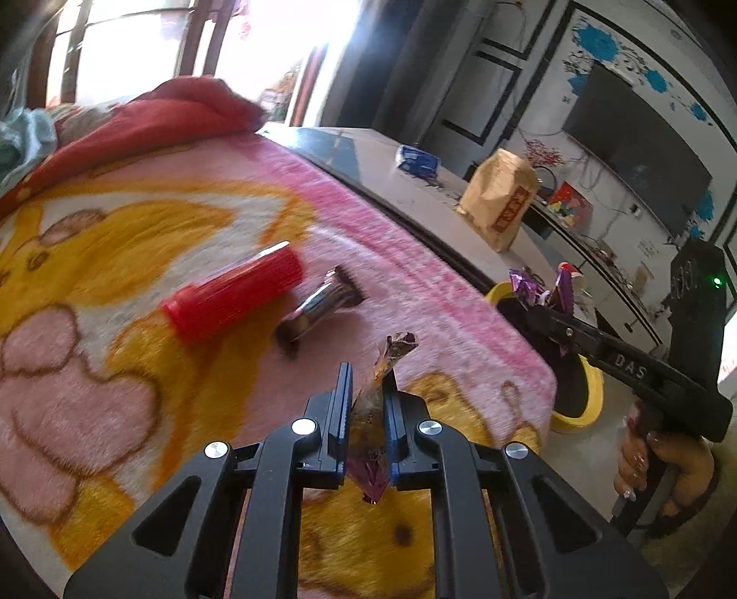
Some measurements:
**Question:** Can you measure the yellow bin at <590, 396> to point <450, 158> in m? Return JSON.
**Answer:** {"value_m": 2.293}

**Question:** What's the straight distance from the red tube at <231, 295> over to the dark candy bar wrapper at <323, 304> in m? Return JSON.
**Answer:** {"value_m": 0.058}

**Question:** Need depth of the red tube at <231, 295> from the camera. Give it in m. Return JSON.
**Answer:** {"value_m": 0.145}

